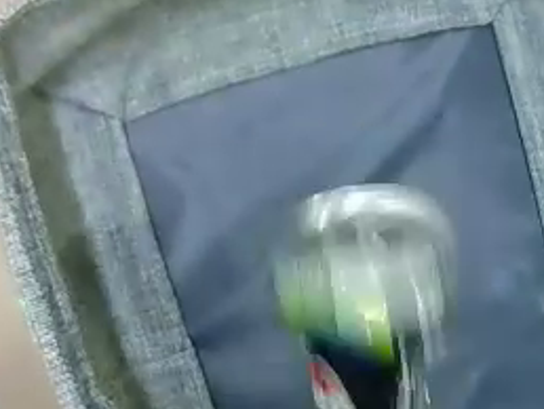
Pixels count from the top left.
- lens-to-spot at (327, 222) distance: 31.6 cm.
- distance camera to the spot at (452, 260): 31.4 cm.
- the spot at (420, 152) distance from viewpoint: 31.3 cm.
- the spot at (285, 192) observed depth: 31.7 cm.
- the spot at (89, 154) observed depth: 31.3 cm.
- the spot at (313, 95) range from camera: 31.4 cm.
